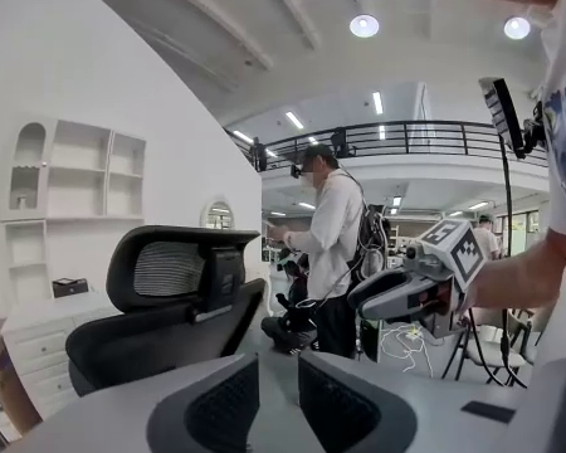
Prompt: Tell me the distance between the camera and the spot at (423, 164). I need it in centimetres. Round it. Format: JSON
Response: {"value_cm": 362}

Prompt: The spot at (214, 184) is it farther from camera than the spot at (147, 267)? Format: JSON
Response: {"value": true}

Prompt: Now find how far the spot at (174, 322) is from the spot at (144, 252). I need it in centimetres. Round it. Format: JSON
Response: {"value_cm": 15}

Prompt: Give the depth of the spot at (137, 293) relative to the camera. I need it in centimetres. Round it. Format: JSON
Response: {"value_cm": 28}

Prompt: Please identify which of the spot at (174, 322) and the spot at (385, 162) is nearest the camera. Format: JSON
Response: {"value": "spot at (174, 322)"}

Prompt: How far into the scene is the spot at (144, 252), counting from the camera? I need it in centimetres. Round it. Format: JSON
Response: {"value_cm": 29}

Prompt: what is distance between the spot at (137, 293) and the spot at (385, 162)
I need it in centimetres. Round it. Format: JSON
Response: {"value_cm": 482}

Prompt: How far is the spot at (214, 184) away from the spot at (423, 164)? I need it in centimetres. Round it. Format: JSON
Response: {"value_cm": 420}

